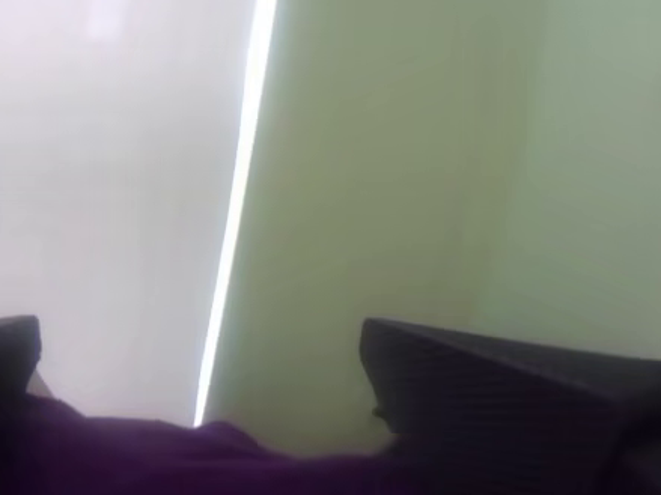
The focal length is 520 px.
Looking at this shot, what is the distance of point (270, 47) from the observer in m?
0.551

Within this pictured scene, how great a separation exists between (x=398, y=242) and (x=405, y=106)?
0.143 metres

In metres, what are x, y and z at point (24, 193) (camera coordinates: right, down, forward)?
(-0.274, -0.046, 0.408)

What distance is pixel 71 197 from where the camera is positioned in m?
0.446

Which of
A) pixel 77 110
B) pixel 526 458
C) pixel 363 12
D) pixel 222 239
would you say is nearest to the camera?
pixel 526 458

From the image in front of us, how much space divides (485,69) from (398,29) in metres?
0.102

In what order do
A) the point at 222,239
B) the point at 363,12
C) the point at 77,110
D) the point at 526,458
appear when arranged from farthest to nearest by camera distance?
the point at 222,239 > the point at 363,12 > the point at 77,110 > the point at 526,458

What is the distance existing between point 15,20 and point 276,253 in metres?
0.397

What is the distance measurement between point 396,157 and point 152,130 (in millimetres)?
251

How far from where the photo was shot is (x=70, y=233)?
459mm

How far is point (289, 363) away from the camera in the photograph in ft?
2.148

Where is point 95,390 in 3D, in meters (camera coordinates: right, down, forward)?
(-0.274, 0.179, 0.562)

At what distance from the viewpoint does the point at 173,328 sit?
615 millimetres

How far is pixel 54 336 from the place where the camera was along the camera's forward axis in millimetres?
488

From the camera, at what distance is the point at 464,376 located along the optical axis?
0.257ft

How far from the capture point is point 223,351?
2.310ft

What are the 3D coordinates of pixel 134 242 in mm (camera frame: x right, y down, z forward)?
(-207, -3, 523)

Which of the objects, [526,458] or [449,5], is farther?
[449,5]

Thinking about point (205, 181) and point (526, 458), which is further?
point (205, 181)

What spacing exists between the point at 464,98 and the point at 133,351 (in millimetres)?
465

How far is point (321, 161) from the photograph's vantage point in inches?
22.51

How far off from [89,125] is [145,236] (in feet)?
0.470

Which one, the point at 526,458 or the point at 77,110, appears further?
the point at 77,110
